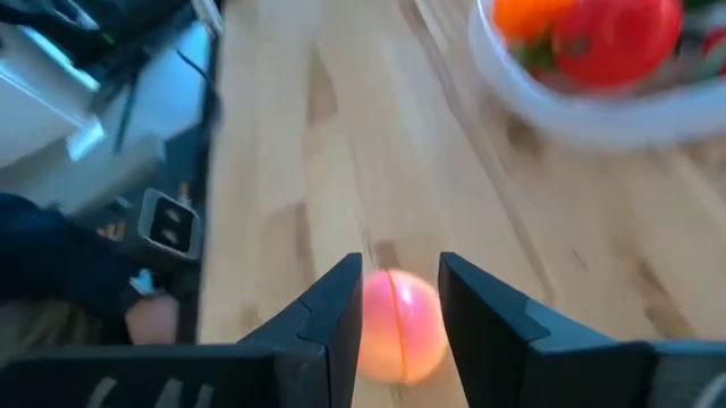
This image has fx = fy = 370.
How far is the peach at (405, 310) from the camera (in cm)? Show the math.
True size ≈ 4.9 cm
Endpoints: (402, 382), (408, 272)
Size in the image = sqrt((408 - 402)^2 + (382 - 272)^2) = 110 px
Depth = focal length * true size / size in the image = 370 * 4.9 / 110 = 16.5 cm
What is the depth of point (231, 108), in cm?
37.0
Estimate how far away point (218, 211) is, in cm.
30.5
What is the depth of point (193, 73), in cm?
43.4
